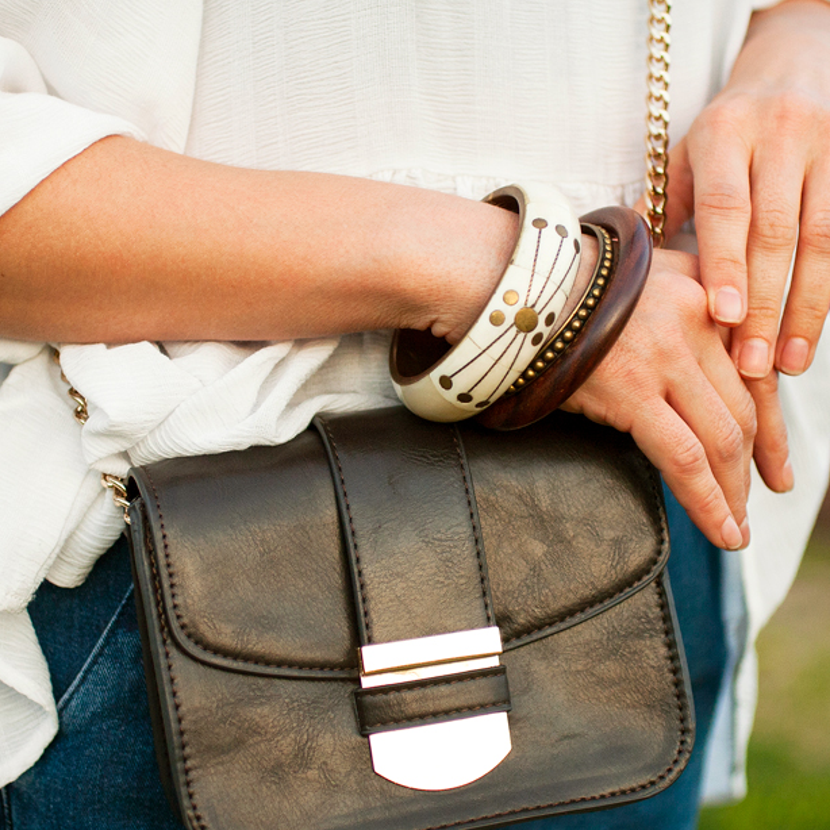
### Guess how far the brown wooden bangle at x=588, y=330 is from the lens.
approx. 48.5 centimetres

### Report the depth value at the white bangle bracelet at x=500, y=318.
approx. 48.2 centimetres

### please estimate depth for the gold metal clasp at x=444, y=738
approx. 48.9 centimetres

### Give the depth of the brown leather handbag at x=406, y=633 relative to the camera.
approx. 49.1 centimetres

